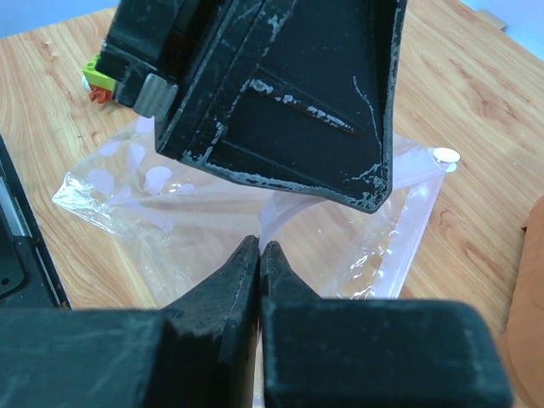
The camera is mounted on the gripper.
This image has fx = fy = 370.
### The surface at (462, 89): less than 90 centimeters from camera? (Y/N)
Y

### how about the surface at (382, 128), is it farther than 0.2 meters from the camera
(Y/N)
N

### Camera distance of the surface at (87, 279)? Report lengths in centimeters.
33.8 centimeters

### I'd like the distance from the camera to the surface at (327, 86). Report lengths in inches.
3.9 inches

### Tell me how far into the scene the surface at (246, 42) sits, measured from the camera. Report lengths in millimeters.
78 millimeters

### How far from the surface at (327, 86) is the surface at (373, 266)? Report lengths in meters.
0.279 meters

